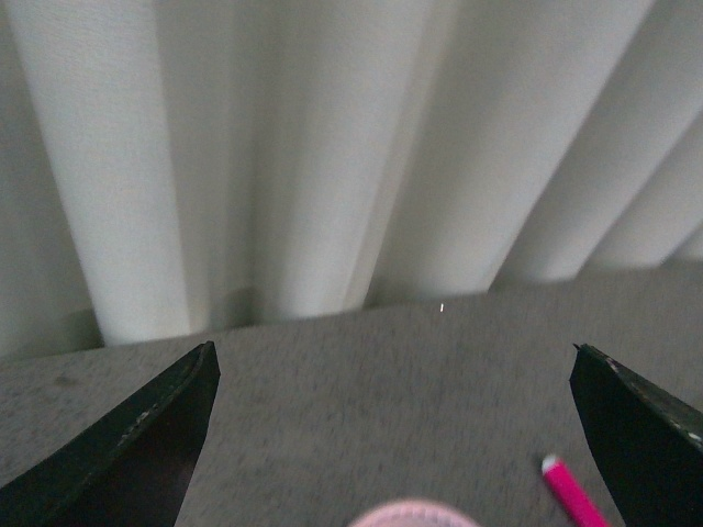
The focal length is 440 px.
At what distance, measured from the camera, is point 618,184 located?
45.7 centimetres

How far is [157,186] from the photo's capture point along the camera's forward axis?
0.261 m

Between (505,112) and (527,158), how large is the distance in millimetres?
45

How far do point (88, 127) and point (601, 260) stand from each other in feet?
1.930

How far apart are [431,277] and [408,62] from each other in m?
0.254

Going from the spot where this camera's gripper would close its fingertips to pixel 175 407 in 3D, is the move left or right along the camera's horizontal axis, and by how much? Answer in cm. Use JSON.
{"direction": "left", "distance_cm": 4.1}

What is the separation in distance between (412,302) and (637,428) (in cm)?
41.2

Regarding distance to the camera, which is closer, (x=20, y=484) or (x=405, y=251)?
(x=20, y=484)

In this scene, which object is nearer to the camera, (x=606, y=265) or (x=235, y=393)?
(x=235, y=393)

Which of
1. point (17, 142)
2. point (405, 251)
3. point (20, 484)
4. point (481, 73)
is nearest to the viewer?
point (20, 484)

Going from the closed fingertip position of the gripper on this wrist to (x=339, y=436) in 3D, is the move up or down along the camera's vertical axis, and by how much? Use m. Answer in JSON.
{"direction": "down", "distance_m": 0.104}

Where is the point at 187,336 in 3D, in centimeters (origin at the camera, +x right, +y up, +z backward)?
(-14.1, -5.7, -37.5)

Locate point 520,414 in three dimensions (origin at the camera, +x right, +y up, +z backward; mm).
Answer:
(145, -124, -374)

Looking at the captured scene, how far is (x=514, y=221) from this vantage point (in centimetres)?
41.0

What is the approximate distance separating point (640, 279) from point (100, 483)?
0.660 metres

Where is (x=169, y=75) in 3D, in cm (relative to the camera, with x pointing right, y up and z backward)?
(-9.3, 10.0, -22.3)

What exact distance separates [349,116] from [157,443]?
241 millimetres

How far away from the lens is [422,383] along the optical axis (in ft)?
1.248

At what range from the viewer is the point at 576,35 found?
0.300 metres

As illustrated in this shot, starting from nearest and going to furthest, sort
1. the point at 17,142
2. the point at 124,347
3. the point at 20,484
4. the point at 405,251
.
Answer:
the point at 20,484
the point at 17,142
the point at 124,347
the point at 405,251

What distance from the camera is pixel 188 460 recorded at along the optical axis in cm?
8.6

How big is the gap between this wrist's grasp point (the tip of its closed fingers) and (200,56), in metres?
0.217

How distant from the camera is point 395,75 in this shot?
0.850ft

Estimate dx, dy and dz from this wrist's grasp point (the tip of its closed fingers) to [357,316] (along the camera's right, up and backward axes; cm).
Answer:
(-0.3, -2.5, -32.7)

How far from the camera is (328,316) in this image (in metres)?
0.422

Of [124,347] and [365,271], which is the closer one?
[124,347]

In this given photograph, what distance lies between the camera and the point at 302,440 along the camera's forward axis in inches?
12.61
